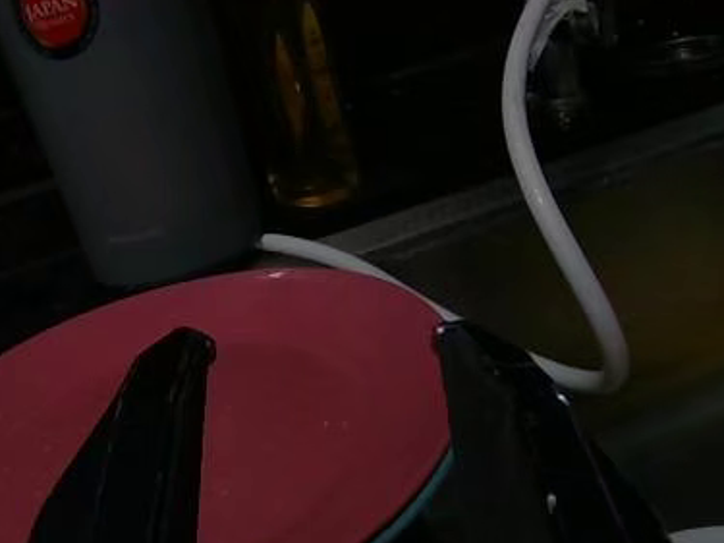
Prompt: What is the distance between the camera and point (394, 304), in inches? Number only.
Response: 12.0

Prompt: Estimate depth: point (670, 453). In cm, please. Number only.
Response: 54.9

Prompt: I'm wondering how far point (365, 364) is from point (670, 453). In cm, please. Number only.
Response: 33.7

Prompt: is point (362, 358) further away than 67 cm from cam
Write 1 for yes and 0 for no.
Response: 0

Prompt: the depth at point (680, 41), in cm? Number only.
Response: 61.5

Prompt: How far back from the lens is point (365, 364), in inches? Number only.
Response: 11.5

